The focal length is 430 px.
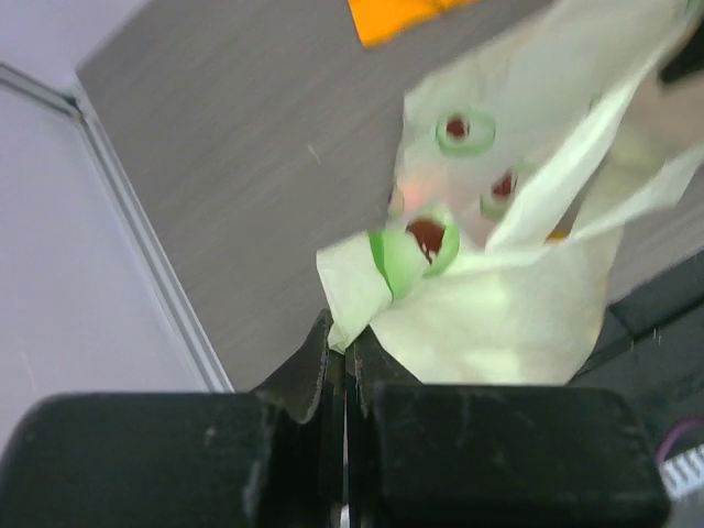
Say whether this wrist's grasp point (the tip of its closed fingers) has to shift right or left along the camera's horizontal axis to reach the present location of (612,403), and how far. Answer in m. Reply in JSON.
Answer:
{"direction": "right", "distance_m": 0.024}

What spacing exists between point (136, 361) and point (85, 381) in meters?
0.078

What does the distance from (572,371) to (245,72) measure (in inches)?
20.84

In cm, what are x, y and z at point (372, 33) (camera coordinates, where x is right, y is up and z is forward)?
(2.3, 27.9, 51.4)

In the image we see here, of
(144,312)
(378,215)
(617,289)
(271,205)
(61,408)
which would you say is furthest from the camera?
(144,312)

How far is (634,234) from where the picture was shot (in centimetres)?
41.2

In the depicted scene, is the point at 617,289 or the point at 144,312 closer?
the point at 617,289

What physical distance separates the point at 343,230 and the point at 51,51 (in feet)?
1.746

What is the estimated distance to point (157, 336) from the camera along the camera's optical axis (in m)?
0.585

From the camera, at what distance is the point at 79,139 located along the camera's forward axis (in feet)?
2.249

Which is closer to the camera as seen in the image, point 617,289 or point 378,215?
point 617,289

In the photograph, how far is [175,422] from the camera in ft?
0.108

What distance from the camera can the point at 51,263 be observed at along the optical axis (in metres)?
0.501

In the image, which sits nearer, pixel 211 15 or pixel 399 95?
pixel 399 95

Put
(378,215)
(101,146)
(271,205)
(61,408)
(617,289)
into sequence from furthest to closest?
1. (101,146)
2. (271,205)
3. (378,215)
4. (617,289)
5. (61,408)

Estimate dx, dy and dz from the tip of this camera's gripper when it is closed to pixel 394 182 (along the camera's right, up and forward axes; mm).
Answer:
(50, 113, 339)

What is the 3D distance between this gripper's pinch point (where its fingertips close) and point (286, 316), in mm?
374

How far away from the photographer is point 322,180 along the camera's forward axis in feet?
1.701

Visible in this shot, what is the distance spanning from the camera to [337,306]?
12.2 cm

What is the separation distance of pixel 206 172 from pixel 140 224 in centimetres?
13.0

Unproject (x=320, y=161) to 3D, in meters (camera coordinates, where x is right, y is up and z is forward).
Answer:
(-0.039, 0.127, 0.522)

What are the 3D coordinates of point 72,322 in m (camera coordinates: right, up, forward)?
(-0.314, -0.063, 0.479)

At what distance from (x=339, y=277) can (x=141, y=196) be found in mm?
568

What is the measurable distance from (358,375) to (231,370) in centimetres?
47.6

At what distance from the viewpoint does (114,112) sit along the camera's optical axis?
0.635 meters

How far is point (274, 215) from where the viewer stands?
53.4cm

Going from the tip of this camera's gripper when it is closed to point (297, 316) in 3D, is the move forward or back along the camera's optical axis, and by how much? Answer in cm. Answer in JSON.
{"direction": "forward", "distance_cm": 36.0}
